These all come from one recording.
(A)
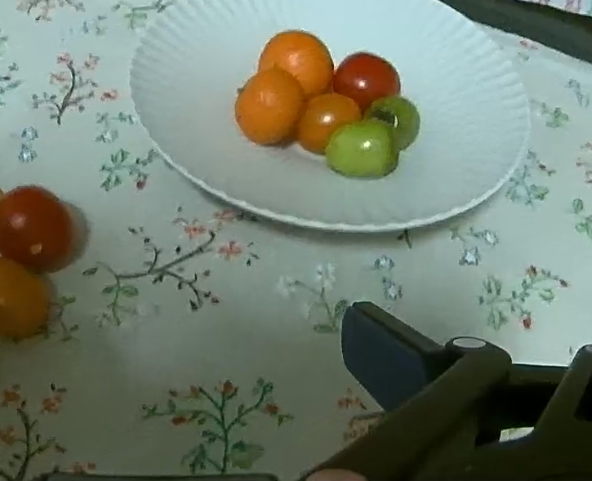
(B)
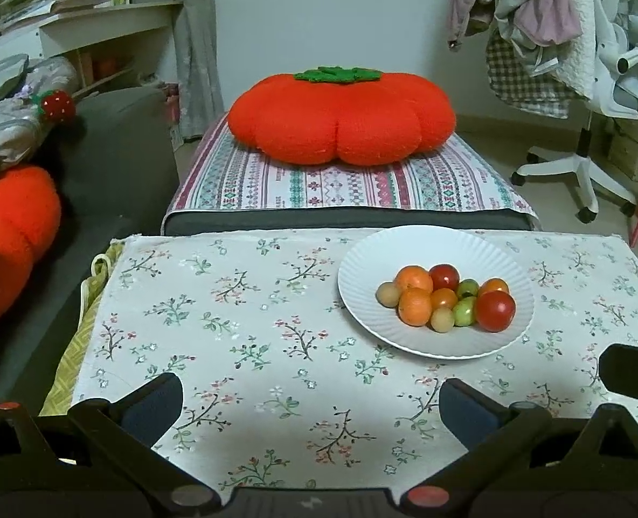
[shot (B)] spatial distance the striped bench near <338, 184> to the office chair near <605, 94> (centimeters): 101.3
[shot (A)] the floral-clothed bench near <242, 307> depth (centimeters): 25.9
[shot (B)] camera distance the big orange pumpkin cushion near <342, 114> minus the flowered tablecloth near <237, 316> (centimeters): 10.5
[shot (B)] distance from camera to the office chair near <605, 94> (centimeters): 92.2
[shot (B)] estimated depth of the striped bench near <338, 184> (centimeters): 55.8
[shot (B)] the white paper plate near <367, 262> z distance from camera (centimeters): 44.6
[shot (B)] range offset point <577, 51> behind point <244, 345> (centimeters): 46.4
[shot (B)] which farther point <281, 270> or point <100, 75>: point <100, 75>
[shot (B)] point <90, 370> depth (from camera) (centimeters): 34.2
